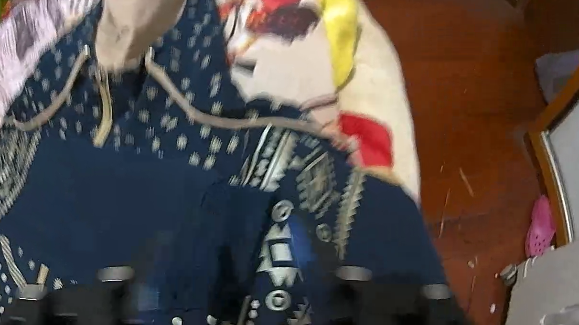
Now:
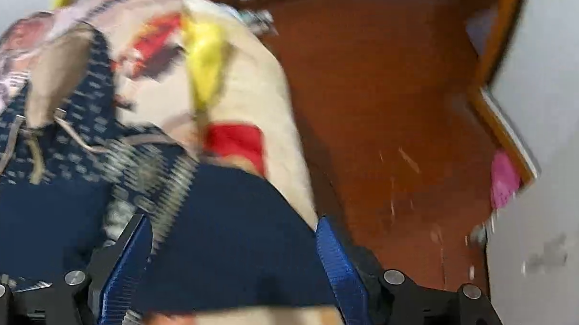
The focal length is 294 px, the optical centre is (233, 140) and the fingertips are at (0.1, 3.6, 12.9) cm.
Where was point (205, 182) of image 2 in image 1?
[370, 201]
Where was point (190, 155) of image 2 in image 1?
[356, 164]
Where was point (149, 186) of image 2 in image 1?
[320, 202]
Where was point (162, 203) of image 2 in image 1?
[336, 230]
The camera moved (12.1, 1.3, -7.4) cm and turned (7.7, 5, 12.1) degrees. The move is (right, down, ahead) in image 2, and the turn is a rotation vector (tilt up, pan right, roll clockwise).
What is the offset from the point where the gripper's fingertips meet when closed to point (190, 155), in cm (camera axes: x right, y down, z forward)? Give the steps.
Same point in image 1: (356, 164)
Lens distortion: small
With the camera's turn undone = (356, 164) rotated by (-7.7, -5, -12.1) degrees = (335, 179)
Parallax in x = 335 - 190 = 145 px
Pixels from centre = 335 - 233 = 102 px
Depth = (focal length · move right - pixels from centre · move ahead) / parallax = (294 · 12.1 - 102 · (-7.4)) / 145 = (3557.4 - (-754.8)) / 145 = 4312.2 / 145 = 29.7 cm
Right of the camera = (x - centre x) · depth / focal length = (190 - 233) · 29.7 / 294 = -4.3 cm
Down from the camera = (y - centre y) · depth / focal length = (155 - 140) · 29.7 / 294 = 1.5 cm
Offset = (right, down, depth) - fingertips = (-4.3, 1.5, 29.7) - (0.1, 3.6, 12.9) = (-4.4, -2.1, 16.8) cm
Would the fingertips close on that exact spot? no
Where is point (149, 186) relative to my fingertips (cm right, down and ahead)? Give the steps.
Same point in image 1: (320, 202)
Lens distortion: small
With the camera's turn undone = (320, 202) rotated by (-7.7, -5, -12.1) degrees = (311, 225)
Parallax in x = 311 - 149 = 162 px
Pixels from centre = 311 - 233 = 78 px
Depth = (focal length · move right - pixels from centre · move ahead) / parallax = (294 · 12.1 - 78 · (-7.4)) / 162 = (3557.4 - (-577.2)) / 162 = 4134.6 / 162 = 25.5 cm
Right of the camera ≈ -7.6 cm
Down from the camera ≈ 4.2 cm
Offset = (right, down, depth) - fingertips = (-7.6, 4.2, 25.5) - (0.1, 3.6, 12.9) = (-7.7, 0.6, 12.6) cm
Would the fingertips close on that exact spot? no
